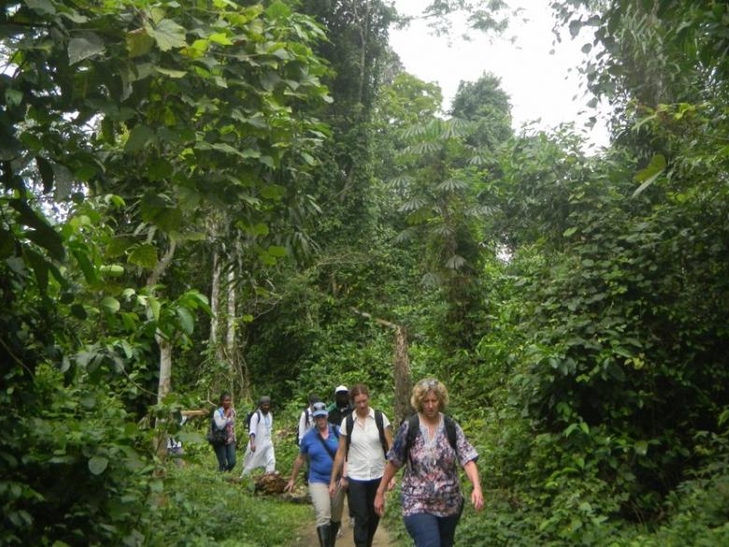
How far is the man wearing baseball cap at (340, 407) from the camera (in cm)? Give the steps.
Endpoints: (346, 386), (337, 425)
True size ≈ 38.2 cm
Size in pixels = √((346 − 337)² + (425 − 386)²) = 40 px
Focal length ≈ 840 px
Distance from the camera = focal length × true size / size in pixels = 840 × 38.2 / 40 = 802.2 cm
